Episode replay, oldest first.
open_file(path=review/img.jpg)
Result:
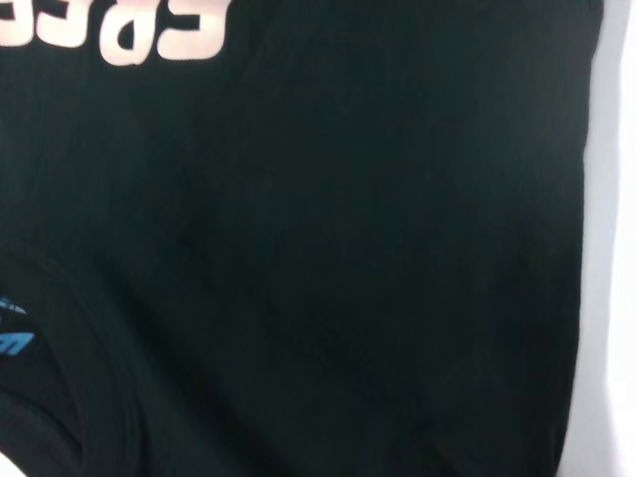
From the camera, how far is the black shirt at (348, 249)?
23.0 centimetres.
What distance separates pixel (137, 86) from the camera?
28.2 centimetres.
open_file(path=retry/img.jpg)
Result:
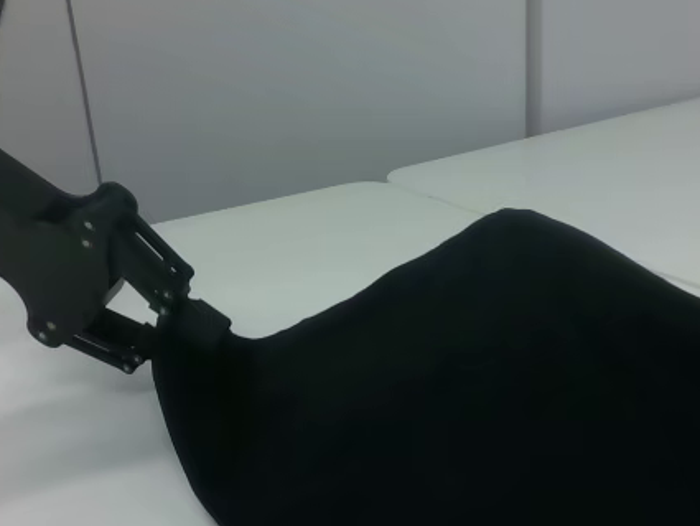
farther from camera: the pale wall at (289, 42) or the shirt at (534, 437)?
The pale wall.
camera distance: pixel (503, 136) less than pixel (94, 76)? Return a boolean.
False
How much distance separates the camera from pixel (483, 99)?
94.8 centimetres.
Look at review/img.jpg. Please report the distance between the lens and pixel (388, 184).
22.9 centimetres.
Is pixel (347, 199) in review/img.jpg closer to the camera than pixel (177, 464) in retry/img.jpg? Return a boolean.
True
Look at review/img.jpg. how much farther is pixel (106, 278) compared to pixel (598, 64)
5.7 centimetres.
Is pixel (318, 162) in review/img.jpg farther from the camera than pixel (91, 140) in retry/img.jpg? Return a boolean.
False
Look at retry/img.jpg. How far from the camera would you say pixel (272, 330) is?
53.7 centimetres.
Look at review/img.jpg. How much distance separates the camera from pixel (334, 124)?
24.2 centimetres.
